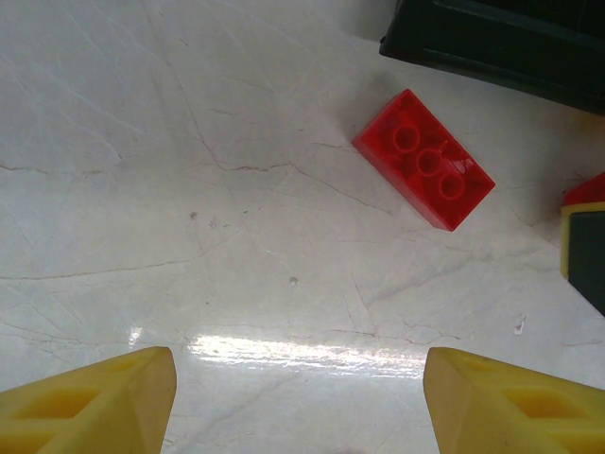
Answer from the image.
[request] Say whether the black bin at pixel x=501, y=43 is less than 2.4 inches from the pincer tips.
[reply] Nope.
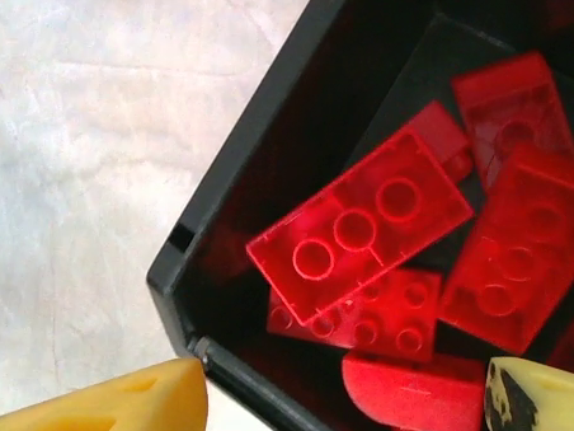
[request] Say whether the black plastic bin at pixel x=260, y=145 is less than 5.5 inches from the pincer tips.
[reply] Yep.
